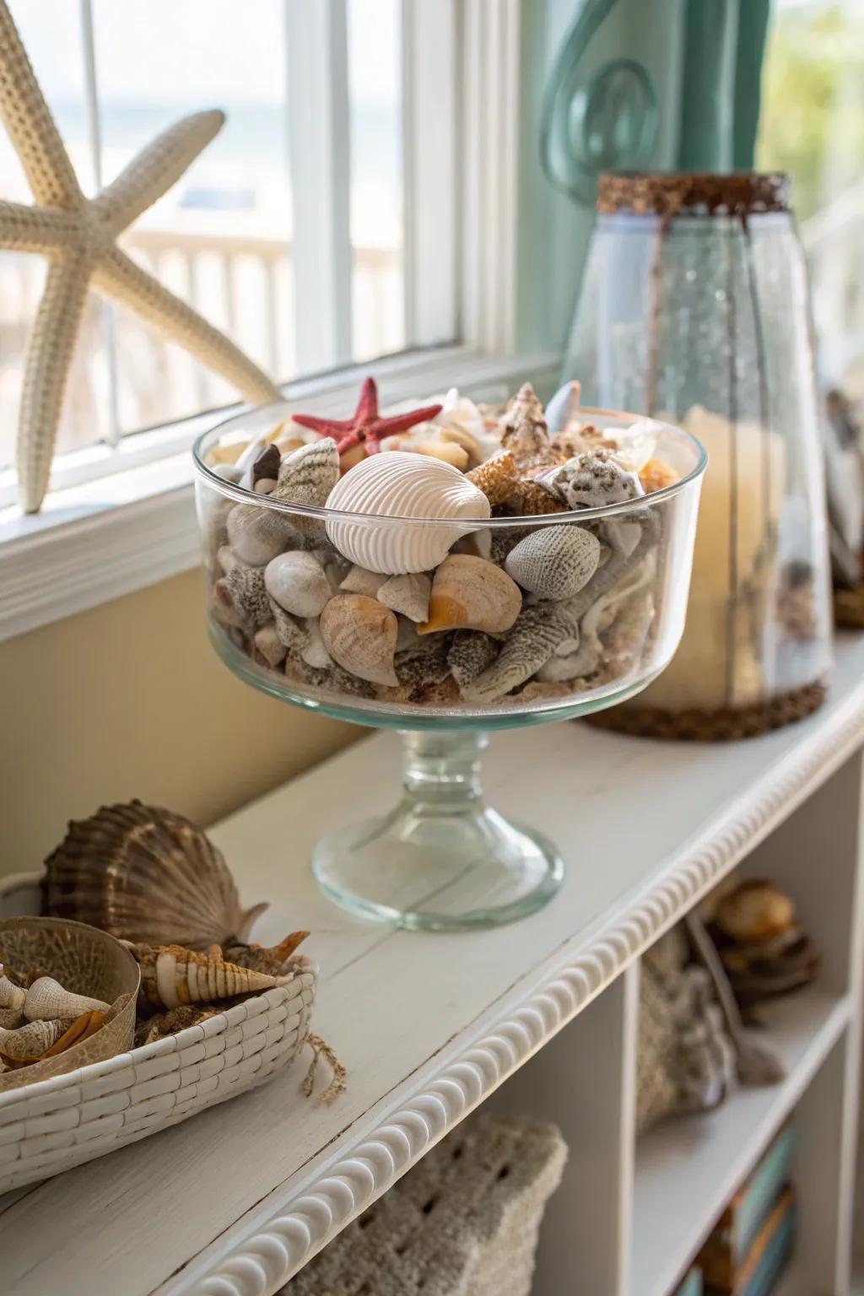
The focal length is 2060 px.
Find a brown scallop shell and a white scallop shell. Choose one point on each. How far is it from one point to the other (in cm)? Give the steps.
Brown scallop shell: pixel (147, 879), depth ≈ 86.8 cm
White scallop shell: pixel (406, 502), depth ≈ 81.9 cm
Offset in the image plane ≈ 19.1 cm
Depth offset = 86.8 − 81.9 = 4.9 cm
Total distance = √(offset in the image plane² + depth offset²) = √(19.1² + 4.9²) = 19.7 cm
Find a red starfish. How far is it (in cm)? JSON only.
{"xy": [365, 421], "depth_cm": 91.3}
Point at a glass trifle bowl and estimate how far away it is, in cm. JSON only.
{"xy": [447, 606], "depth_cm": 81.8}
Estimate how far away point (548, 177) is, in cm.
123.0
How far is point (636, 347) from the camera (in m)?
1.109
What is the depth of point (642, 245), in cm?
109.8
